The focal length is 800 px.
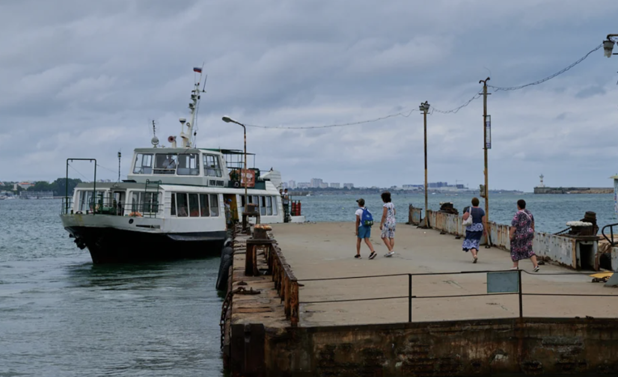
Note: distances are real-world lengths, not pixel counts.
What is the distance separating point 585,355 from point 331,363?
354cm

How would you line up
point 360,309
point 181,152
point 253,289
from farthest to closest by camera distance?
1. point 181,152
2. point 253,289
3. point 360,309

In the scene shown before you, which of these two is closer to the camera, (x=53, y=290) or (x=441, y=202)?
(x=53, y=290)

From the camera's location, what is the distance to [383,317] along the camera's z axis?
11.6 m

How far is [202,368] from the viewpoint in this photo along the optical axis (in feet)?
43.0

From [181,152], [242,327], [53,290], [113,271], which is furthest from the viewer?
[181,152]

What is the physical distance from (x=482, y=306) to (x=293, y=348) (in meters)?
3.48

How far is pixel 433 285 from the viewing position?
1490 cm

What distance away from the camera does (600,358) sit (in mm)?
10955

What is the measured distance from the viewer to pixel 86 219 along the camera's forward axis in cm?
3089

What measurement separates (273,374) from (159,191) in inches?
886

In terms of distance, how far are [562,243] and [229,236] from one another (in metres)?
16.6

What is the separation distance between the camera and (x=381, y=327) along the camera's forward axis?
10718 mm

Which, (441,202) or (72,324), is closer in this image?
(72,324)

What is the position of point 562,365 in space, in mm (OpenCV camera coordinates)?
(3519, 2449, 10960)

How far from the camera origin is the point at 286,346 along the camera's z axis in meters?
10.6

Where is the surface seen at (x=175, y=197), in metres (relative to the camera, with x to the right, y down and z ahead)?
(-5.50, 0.37, 33.07)

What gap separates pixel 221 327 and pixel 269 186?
28.6 m

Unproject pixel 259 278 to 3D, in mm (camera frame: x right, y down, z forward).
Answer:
(-1038, 1877, 16761)

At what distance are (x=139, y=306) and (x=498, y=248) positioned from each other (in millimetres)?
9928

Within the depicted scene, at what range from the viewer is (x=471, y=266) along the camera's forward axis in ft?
59.1

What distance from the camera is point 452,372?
10.9 metres

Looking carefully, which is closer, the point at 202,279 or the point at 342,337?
the point at 342,337
